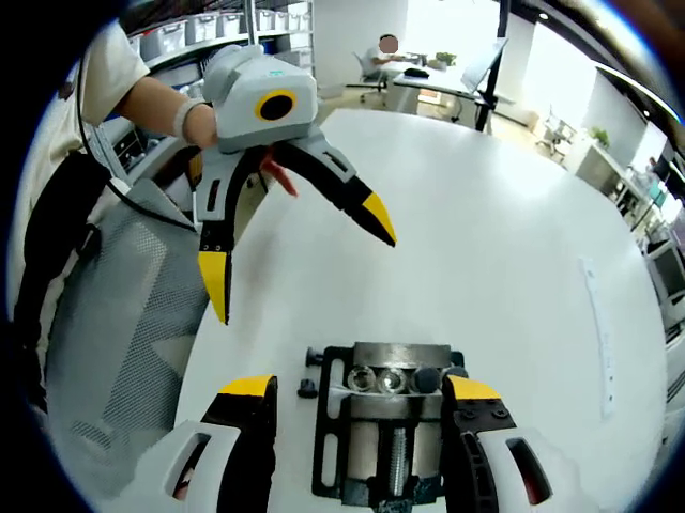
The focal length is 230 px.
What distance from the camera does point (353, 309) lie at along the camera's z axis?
23.2cm

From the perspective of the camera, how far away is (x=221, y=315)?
0.130m

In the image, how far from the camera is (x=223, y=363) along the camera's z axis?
196mm

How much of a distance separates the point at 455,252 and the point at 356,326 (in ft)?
0.514

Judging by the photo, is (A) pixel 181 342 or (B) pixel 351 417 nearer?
(B) pixel 351 417

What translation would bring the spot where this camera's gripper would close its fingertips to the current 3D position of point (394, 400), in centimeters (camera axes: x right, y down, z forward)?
(2.6, 3.3, 2.1)

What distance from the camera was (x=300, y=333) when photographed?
218mm

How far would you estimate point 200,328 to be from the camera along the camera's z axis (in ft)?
0.706

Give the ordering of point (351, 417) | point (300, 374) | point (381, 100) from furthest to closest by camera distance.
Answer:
point (381, 100) > point (300, 374) > point (351, 417)

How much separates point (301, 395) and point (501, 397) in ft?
0.664

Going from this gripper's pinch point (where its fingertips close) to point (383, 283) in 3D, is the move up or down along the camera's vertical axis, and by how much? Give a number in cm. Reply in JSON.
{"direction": "up", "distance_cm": 4.8}

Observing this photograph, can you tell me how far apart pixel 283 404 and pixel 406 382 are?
118mm

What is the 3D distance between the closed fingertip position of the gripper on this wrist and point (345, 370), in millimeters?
78

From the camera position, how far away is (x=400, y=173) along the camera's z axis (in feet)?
1.174

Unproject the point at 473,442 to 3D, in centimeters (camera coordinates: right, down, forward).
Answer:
(5.3, 7.6, 6.8)

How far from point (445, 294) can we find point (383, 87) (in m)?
3.955

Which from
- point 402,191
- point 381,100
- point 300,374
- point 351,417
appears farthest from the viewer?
point 381,100

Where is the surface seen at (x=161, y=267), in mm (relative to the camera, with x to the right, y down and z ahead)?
(-235, -4, 203)

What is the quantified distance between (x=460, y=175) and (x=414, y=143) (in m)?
0.134

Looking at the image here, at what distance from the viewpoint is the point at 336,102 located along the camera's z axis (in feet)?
9.192

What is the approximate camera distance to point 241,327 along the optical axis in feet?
0.719

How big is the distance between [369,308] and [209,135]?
0.770ft

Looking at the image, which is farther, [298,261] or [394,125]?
[394,125]

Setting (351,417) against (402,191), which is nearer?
(351,417)

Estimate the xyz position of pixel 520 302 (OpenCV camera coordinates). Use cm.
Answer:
(21.1, 4.1, 23.0)

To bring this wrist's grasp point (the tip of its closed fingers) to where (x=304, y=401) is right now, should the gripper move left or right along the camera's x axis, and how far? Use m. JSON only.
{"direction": "left", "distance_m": 0.050}

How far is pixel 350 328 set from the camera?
0.221 meters
